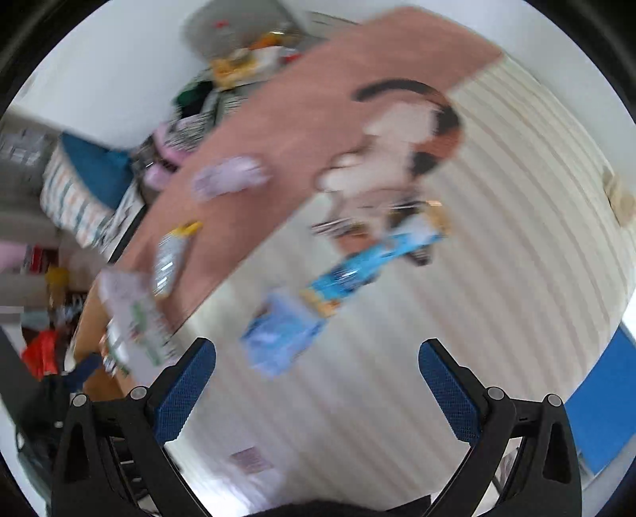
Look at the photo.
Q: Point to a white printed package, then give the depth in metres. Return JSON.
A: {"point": [135, 318], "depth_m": 0.301}
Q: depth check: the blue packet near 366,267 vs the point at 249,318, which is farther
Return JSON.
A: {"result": "point at 249,318"}
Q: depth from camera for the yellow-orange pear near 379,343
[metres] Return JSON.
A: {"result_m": null}
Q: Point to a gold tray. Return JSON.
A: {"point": null}
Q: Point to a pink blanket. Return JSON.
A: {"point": [302, 131]}
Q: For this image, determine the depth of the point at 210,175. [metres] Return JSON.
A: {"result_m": 0.298}
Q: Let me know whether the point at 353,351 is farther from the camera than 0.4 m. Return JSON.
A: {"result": false}
